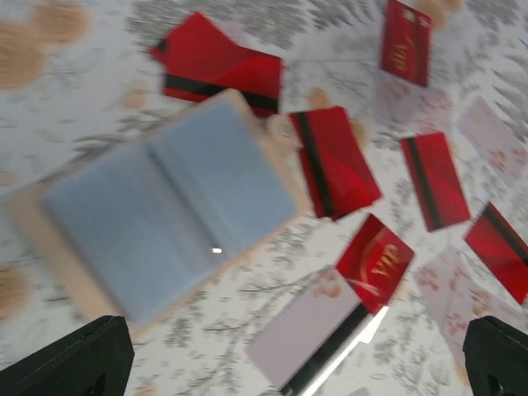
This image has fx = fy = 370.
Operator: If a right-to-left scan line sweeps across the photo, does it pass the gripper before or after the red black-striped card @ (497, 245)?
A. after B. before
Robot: A.
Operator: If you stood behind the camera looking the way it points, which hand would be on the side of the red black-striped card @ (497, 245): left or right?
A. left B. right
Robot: B.
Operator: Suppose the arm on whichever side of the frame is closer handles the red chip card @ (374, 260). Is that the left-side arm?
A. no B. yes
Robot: A.
